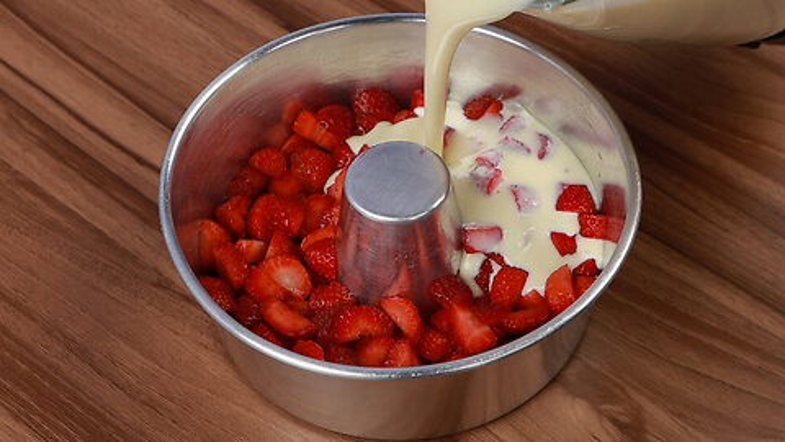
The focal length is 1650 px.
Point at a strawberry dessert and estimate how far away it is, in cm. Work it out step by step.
Location: (497, 234)
Opposite edges: (190, 261), (622, 215)
Apparent size = √((622 - 190)² + (261 - 215)²) = 434 px
Actual size ≈ 20.6 cm
Distance = focal length · actual size / apparent size = 1650 · 20.6 / 434 = 78.3 cm
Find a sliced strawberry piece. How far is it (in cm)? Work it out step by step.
Location: (362, 324)
Opposite edges: (332, 328), (391, 320)
Apparent size = √((391 - 332)² + (328 - 320)²) = 60 px
Actual size ≈ 2.7 cm
Distance = focal length · actual size / apparent size = 1650 · 2.7 / 60 = 74.2 cm
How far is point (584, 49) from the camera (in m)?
0.88
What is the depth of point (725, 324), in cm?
77.9
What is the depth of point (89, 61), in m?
0.88
